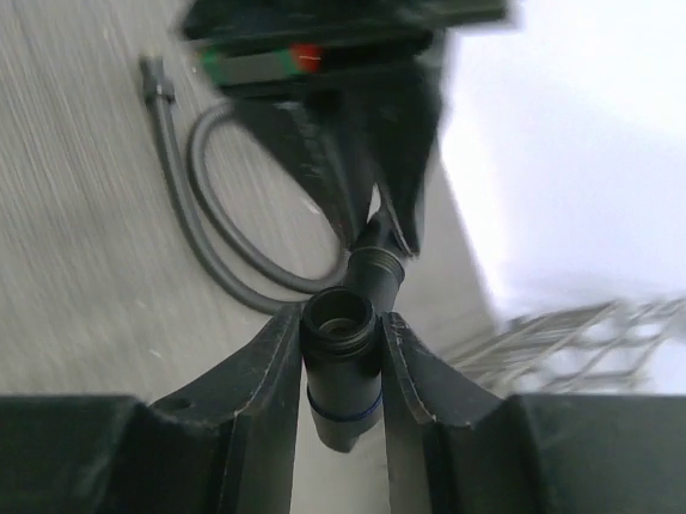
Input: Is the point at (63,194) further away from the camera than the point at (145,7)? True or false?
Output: False
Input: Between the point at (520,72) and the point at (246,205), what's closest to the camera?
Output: The point at (246,205)
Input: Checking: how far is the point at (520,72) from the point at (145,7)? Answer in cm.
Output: About 50 cm
